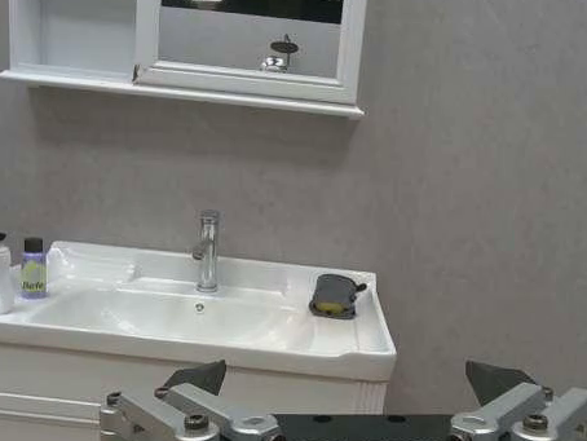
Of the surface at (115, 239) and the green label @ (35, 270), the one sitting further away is the surface at (115, 239).
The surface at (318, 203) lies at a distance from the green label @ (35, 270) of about 62 cm.
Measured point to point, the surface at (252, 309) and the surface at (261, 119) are 44 cm apart.
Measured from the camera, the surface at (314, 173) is 122 cm away.
